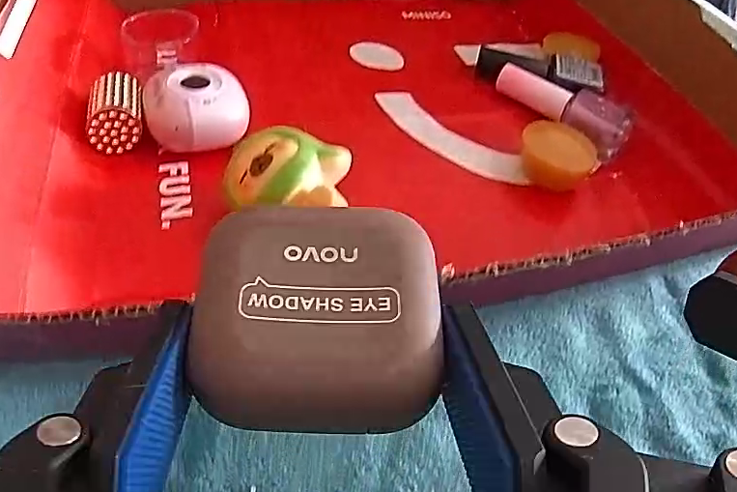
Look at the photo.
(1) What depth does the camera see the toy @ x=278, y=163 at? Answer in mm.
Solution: 207
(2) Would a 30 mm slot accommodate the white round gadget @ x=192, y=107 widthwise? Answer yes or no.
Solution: No.
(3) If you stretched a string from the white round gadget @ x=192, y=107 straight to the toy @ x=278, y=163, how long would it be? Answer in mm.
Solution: 61
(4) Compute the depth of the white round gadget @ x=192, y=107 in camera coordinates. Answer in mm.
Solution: 248
